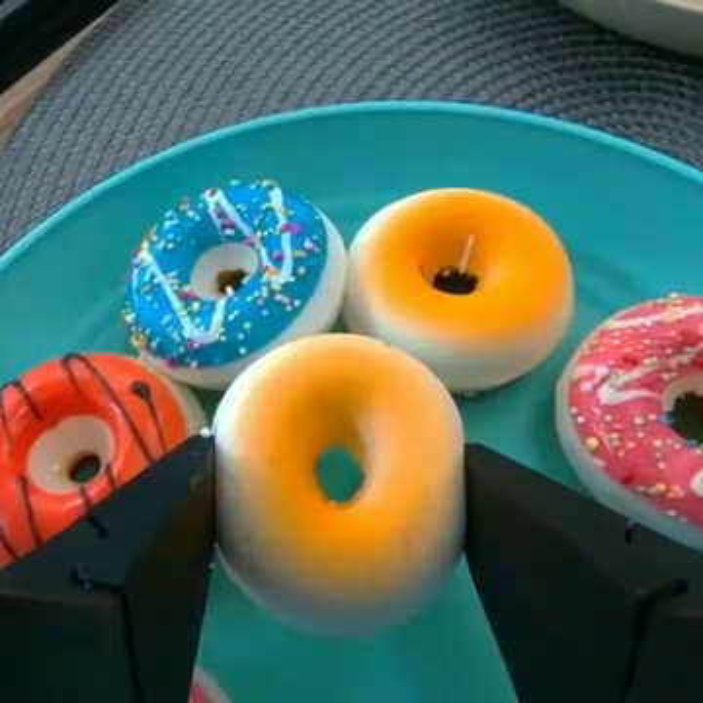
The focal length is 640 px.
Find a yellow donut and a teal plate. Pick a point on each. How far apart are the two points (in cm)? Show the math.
Yellow donut: pixel (340, 565), depth ≈ 9.2 cm
Teal plate: pixel (664, 233), depth ≈ 13.5 cm
Gap across the image ≈ 9.3 cm
Depth gap = 13.5 - 9.2 = 4.3 cm
Distance = √(gap across the image² + depth gap²) = √(9.3² + 4.3²) = 10.2 cm
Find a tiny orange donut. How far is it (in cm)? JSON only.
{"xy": [92, 416], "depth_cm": 12.1}
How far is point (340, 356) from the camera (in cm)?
10.7
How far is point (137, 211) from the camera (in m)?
0.148
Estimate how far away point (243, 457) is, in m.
0.100
